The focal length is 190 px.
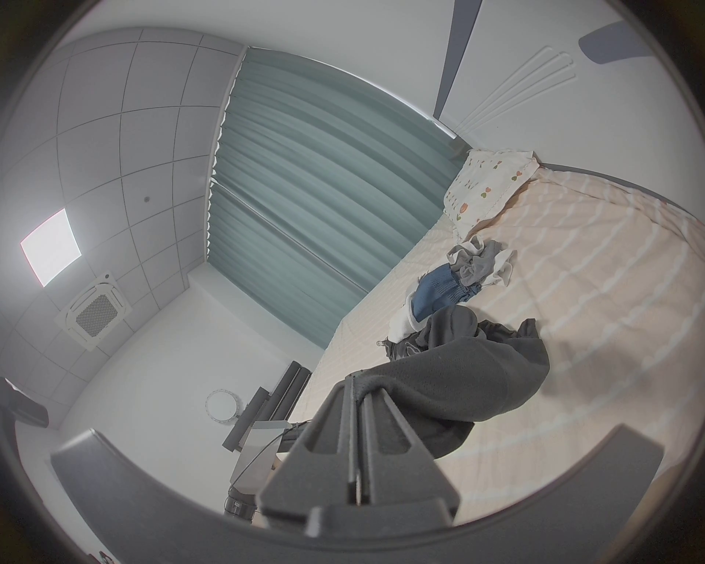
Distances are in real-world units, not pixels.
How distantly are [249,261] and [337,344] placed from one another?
1933mm

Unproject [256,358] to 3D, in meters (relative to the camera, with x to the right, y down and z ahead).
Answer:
(-1.592, 1.275, 2.832)

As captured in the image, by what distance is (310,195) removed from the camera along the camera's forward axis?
1.769m

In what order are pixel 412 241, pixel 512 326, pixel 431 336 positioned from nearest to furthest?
pixel 512 326
pixel 431 336
pixel 412 241

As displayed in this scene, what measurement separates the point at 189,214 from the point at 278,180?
59.15 inches

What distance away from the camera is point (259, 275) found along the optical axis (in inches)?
105.75

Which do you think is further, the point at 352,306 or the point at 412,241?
the point at 352,306

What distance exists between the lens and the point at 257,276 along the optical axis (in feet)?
8.953

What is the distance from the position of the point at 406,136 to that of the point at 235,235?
244.2 cm

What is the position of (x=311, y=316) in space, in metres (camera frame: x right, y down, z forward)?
(-0.607, 0.516, 2.818)

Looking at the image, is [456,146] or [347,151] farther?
[347,151]

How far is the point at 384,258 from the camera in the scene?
1.910 m

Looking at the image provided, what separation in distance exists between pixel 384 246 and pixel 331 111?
1332mm

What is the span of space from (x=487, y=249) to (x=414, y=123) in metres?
1.333

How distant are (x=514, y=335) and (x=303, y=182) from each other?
6.400ft

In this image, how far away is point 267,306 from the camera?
3.096 metres

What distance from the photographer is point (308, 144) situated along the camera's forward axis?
4.850 feet

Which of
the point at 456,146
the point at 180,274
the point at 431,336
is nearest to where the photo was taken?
the point at 431,336

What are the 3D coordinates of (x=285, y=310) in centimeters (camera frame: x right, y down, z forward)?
(-106.9, 45.5, 295.5)

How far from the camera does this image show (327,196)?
172.7 centimetres

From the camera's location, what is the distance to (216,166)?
6.106ft

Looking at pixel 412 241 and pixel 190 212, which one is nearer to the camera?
pixel 412 241

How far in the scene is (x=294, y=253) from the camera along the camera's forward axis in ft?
7.350
